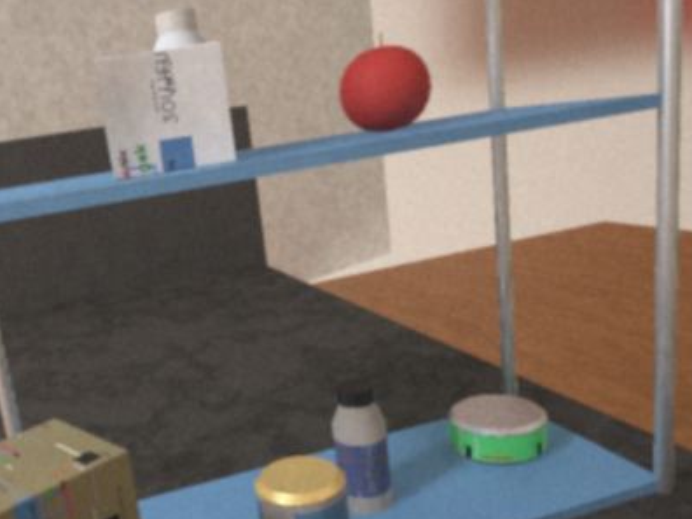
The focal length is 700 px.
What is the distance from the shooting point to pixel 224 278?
1.553 m

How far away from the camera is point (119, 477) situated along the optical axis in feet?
1.012

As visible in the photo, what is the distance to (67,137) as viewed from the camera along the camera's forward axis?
1.434 m

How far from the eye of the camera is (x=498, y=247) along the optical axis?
0.743m

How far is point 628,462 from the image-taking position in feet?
2.118

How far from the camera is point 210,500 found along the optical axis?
2.004 feet

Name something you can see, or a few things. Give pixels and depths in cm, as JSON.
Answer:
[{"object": "can", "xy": [498, 429], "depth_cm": 64.3}, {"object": "box", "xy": [165, 110], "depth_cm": 43.2}, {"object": "bottle", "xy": [362, 448], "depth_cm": 56.8}]

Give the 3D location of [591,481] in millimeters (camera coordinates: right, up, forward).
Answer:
(197, -185, 617)

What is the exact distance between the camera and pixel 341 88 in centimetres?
55.2

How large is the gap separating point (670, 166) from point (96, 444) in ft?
1.465

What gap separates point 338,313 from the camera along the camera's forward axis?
119.7 centimetres

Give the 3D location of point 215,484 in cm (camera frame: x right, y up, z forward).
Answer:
(-12.3, -21.3, 63.8)
